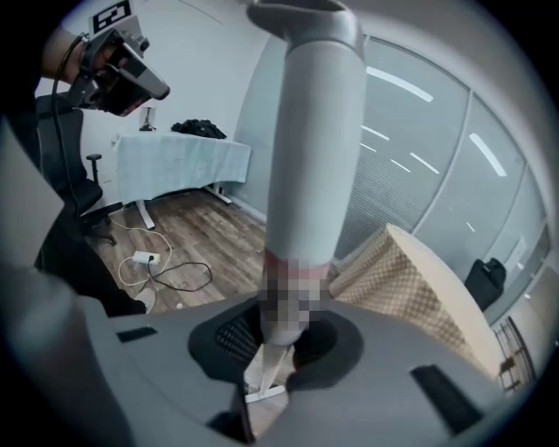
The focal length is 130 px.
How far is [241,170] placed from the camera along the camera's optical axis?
4.686ft

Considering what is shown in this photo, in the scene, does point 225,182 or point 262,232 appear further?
point 225,182

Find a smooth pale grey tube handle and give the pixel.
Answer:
(314, 149)

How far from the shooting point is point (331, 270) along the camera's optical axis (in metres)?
1.313

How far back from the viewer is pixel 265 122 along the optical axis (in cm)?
118.5

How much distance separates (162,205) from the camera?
1.165m

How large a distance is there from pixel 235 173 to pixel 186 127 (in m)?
0.691

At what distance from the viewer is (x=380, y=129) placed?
775mm

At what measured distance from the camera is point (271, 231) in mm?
56

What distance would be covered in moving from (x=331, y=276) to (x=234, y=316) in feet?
4.501

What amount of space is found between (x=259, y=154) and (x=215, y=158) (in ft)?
1.639

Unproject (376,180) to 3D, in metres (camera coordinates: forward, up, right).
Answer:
(0.945, 0.403, 0.810)

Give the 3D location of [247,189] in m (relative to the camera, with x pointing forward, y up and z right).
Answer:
(1.604, 0.487, -0.420)

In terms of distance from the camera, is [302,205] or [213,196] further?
[213,196]

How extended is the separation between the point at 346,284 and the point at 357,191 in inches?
32.39

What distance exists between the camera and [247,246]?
1.180 metres

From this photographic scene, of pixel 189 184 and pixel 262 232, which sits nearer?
pixel 189 184

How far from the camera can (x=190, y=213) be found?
124.8 centimetres
